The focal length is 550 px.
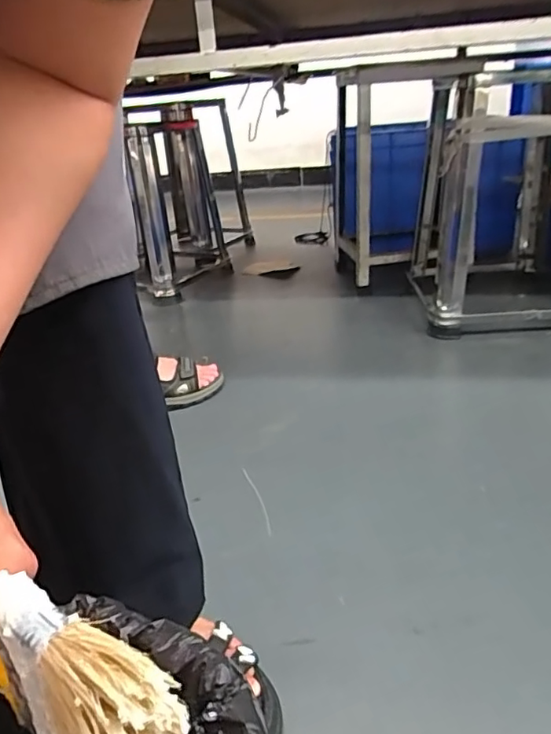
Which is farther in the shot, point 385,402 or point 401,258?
point 401,258

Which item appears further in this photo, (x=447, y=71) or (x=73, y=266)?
(x=447, y=71)

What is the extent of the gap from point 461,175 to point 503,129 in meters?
0.121

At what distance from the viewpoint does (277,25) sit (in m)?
1.963

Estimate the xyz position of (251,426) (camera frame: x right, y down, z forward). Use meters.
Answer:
(-0.042, 0.104, 0.956)

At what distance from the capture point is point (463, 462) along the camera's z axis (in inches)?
44.43

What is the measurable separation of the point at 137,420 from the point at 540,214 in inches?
55.12

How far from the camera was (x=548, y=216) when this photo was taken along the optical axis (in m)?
1.427

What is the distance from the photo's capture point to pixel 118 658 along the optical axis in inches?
6.48

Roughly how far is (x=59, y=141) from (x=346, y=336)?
1.299m

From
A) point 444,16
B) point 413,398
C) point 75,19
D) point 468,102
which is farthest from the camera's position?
point 444,16

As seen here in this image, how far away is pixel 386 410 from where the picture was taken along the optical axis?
1.317m

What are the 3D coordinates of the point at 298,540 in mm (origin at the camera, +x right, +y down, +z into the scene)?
(30, 223, 706)

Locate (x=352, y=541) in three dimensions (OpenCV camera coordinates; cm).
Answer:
(9.8, 22.2, 69.7)

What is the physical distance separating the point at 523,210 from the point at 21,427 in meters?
1.492

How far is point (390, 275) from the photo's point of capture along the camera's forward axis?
1575mm

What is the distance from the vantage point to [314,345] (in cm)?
159.6

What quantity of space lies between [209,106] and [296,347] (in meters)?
1.064

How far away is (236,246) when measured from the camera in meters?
2.266

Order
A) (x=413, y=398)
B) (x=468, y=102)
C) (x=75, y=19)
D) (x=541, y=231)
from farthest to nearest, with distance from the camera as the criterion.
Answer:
(x=541, y=231), (x=413, y=398), (x=468, y=102), (x=75, y=19)

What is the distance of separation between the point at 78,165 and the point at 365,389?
3.871 feet

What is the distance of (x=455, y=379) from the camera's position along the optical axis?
1262 mm

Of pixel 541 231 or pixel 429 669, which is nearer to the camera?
pixel 429 669
